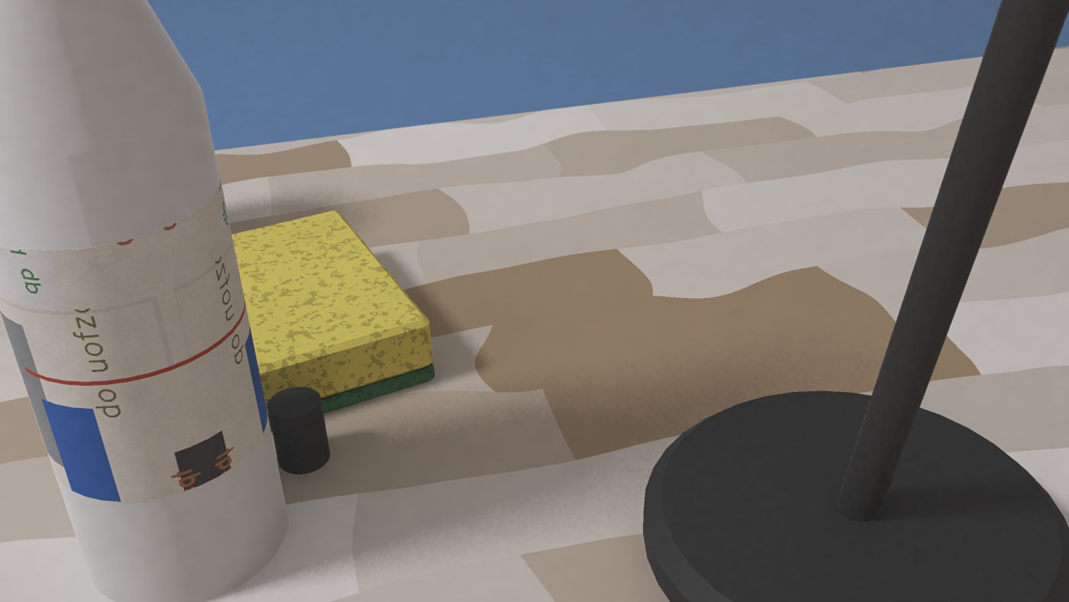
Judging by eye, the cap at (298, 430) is 345 mm from the camera.
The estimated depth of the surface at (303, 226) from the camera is 455 mm.
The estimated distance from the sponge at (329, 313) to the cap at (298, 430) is 59 mm.
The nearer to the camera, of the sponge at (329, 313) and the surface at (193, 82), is the surface at (193, 82).
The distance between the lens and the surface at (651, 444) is 362 mm.
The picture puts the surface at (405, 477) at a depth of 351 mm.
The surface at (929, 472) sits 317 mm from the camera.
